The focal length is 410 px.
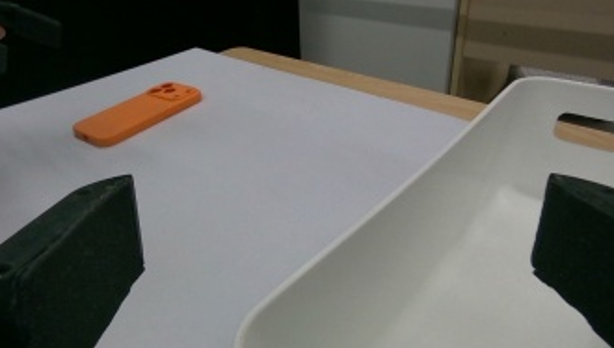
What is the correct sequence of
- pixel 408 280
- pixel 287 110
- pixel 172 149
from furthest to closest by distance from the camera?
pixel 287 110, pixel 172 149, pixel 408 280

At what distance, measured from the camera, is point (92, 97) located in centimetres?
56.5

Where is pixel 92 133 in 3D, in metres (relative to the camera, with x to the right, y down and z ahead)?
(-0.242, -0.046, 0.447)

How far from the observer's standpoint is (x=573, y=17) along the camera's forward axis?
1.186 meters

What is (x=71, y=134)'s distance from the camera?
466 mm

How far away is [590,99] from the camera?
259 mm

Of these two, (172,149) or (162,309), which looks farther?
(172,149)

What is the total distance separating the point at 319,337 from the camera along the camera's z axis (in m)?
0.169

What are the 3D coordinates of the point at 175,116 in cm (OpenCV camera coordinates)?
(-16.1, -7.1, 49.1)

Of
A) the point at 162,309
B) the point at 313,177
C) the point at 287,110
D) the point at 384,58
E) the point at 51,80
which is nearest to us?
the point at 162,309

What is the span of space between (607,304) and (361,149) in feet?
1.085

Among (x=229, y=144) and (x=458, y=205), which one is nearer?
(x=458, y=205)

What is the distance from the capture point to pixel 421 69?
1575mm

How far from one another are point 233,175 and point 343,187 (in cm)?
10.2

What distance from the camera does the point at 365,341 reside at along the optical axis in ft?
0.682

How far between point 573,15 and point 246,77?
1.106 meters

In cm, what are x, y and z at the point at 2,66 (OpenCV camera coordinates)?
(-23.4, -8.3, 30.1)

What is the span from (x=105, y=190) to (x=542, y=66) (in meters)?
1.506

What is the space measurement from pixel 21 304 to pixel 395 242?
6.41 inches

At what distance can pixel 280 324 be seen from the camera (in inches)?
5.64

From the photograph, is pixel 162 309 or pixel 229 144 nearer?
pixel 162 309

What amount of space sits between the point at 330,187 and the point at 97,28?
1.021m

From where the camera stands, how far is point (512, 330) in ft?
0.732
